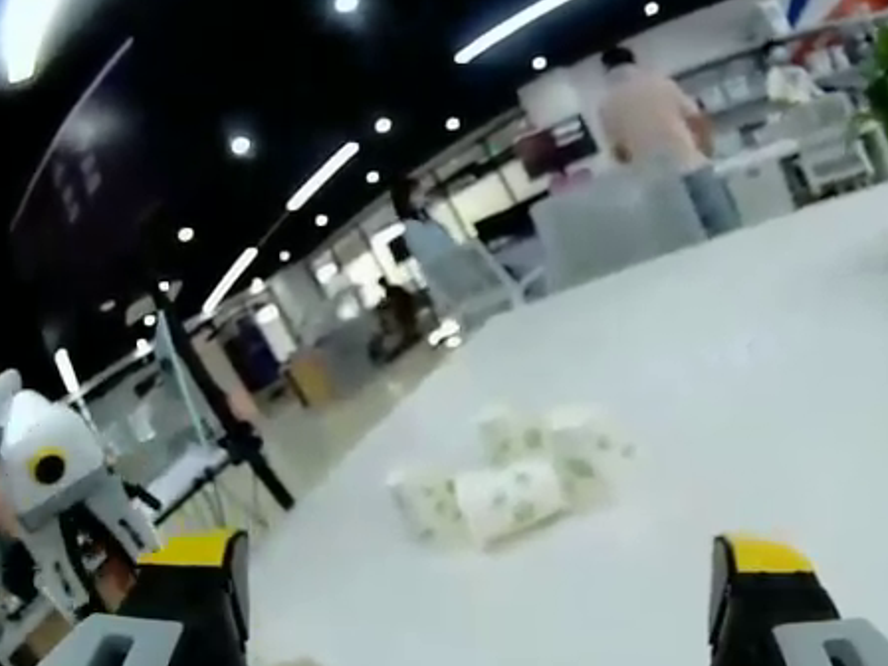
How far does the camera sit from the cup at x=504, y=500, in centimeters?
Around 32.5 centimeters.
